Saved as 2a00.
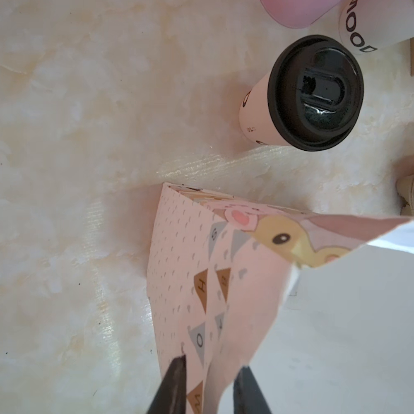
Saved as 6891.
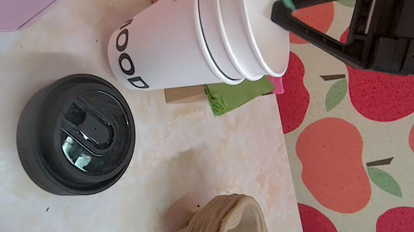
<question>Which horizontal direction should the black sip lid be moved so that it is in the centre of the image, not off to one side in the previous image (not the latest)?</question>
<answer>Left</answer>
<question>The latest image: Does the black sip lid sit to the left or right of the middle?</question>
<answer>Left</answer>
